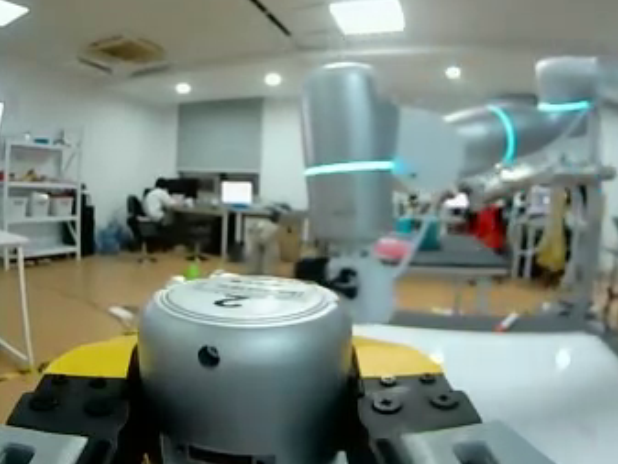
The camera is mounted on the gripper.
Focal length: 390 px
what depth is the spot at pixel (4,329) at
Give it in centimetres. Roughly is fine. Its depth is about 199 centimetres.
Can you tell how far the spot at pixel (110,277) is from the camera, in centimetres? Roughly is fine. Looks like 373 centimetres.
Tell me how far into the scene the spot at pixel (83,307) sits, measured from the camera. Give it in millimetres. 2772 millimetres or so.
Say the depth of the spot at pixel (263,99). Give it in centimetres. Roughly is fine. Approximately 523 centimetres.
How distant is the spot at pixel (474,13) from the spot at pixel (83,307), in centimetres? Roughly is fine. Somewhere around 423 centimetres.
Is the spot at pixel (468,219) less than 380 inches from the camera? Yes
